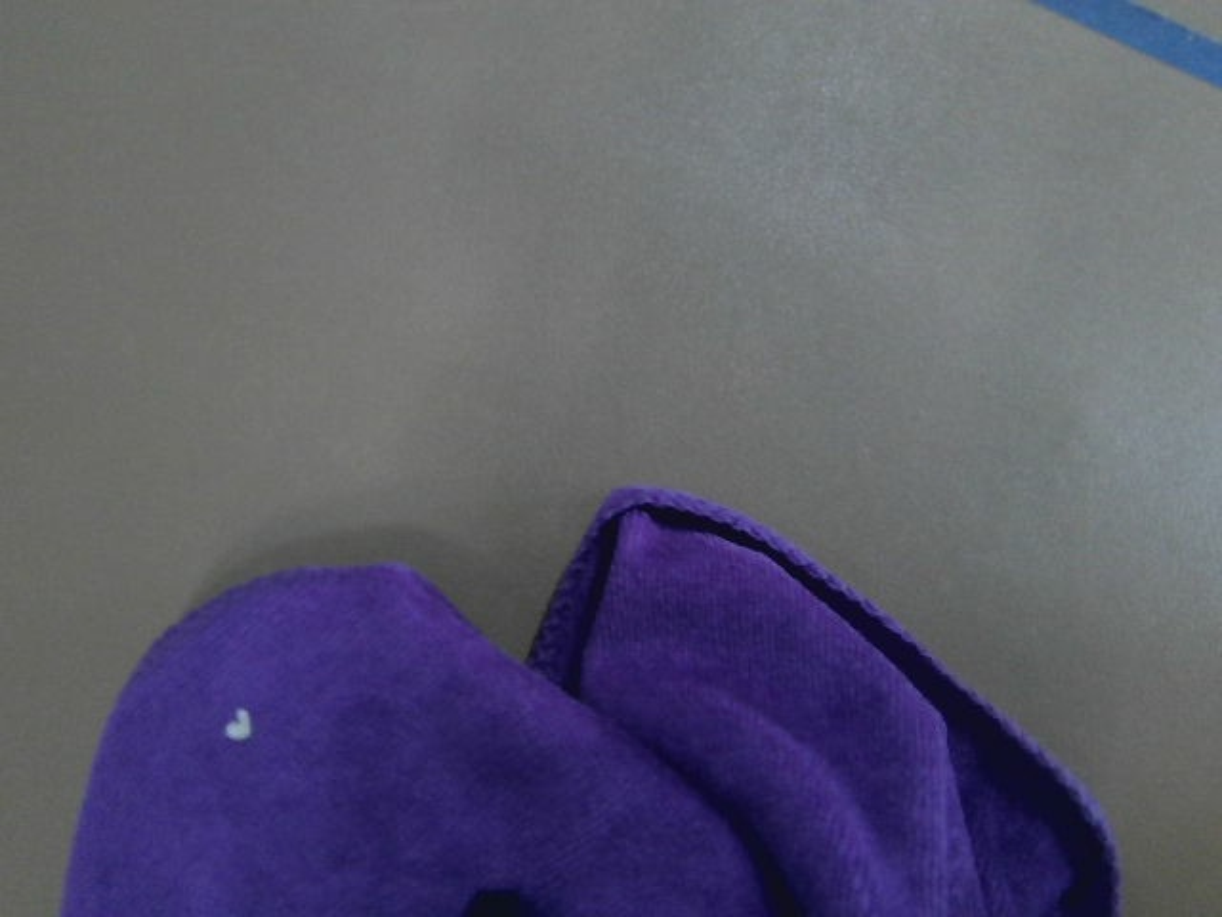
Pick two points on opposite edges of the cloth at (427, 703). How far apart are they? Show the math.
Actual size ≈ 17.2 cm
Endpoints: (117, 703), (986, 703)
Apparent size = 986 - 117 = 869 px
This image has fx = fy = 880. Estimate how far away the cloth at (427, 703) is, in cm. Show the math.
Depth = focal length * actual size / apparent size = 880 * 17.2 / 869 = 17.4 cm
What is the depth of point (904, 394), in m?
0.198
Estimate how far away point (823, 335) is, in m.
0.199
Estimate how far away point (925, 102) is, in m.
0.208
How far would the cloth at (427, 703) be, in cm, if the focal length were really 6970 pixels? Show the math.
Depth = focal length * actual size / apparent size = 6970 * 17.2 / 869 = 138.0 cm
